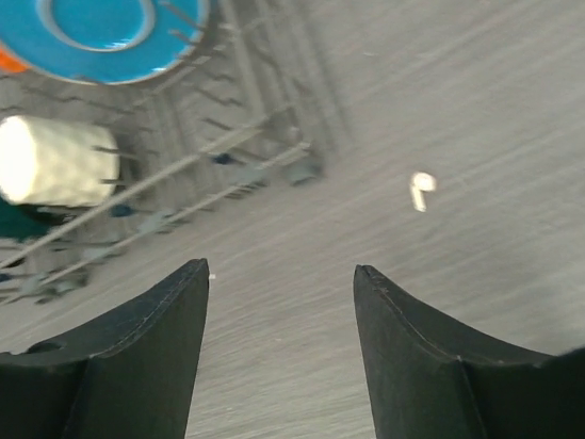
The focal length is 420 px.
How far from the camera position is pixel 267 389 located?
0.398 metres

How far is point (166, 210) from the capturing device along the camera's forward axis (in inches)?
14.13

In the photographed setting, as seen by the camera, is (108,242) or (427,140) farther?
(108,242)

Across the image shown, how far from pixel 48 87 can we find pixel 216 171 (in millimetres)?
284

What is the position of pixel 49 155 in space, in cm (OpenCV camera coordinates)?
(-22.1, -5.9, 37.5)

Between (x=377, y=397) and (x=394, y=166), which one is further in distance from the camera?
(x=394, y=166)

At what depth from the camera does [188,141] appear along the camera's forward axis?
0.452 m

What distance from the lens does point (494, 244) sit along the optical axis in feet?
1.077

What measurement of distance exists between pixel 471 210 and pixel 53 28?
36.0cm

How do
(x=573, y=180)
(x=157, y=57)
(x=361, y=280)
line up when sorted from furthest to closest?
(x=157, y=57) → (x=573, y=180) → (x=361, y=280)

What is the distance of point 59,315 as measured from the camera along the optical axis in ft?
1.702

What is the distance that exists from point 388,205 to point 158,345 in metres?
0.296

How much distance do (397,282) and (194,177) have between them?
0.774ft

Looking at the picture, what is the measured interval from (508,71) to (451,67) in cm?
4.4

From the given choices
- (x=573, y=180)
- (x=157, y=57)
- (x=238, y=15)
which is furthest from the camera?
(x=238, y=15)

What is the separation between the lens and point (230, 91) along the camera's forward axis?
17.07 inches

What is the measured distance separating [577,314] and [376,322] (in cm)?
26.9

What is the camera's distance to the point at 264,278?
407mm

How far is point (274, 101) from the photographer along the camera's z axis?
1.358ft

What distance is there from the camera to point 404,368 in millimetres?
87

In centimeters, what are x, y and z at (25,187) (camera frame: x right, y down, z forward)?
(-24.4, -3.0, 37.4)

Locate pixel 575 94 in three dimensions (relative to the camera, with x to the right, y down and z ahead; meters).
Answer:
(0.212, -0.094, 0.313)

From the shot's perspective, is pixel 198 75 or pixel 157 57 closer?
pixel 157 57
